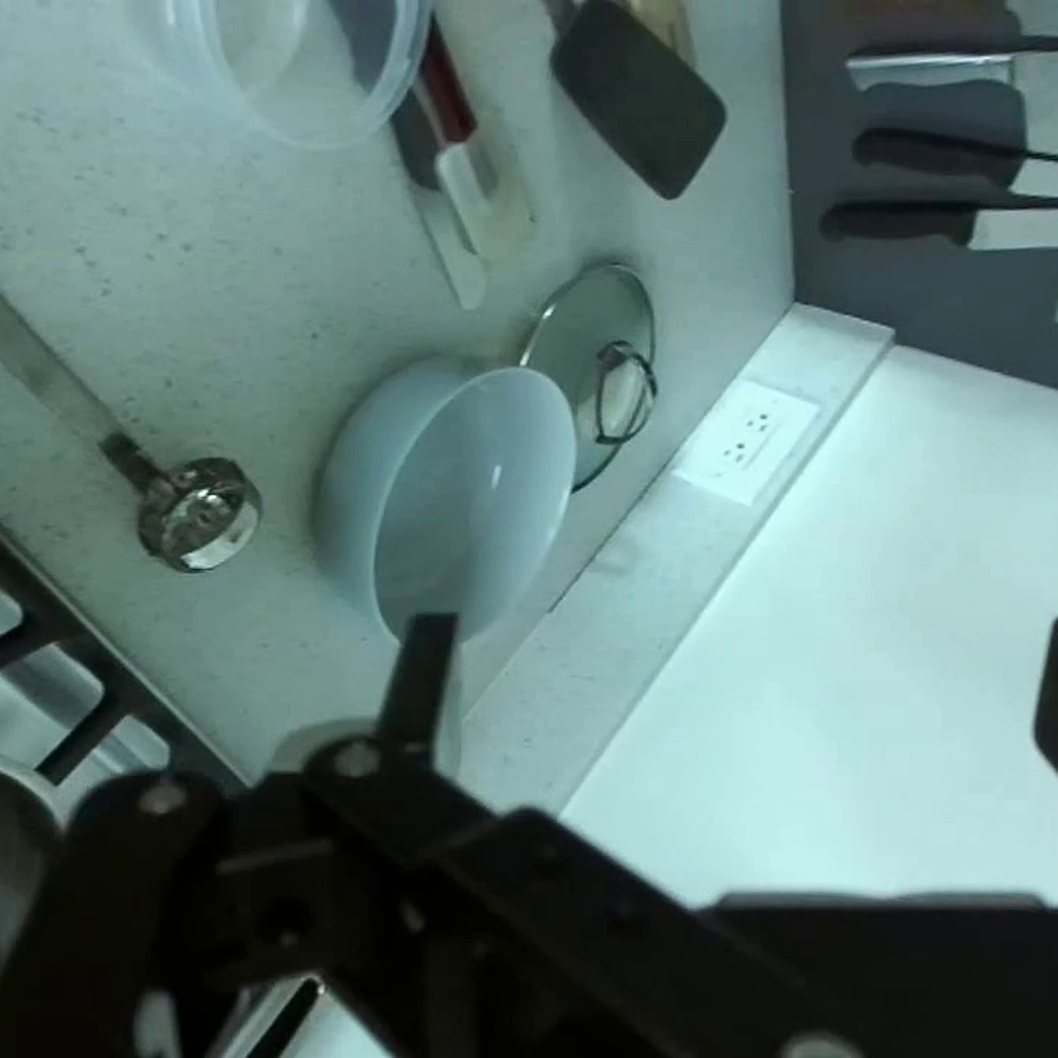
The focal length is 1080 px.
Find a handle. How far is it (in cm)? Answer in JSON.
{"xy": [882, 222], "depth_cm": 88.0}
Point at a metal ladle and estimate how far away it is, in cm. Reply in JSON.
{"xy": [197, 523], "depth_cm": 49.7}
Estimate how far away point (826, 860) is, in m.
0.73
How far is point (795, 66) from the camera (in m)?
0.83
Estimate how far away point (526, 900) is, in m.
0.09
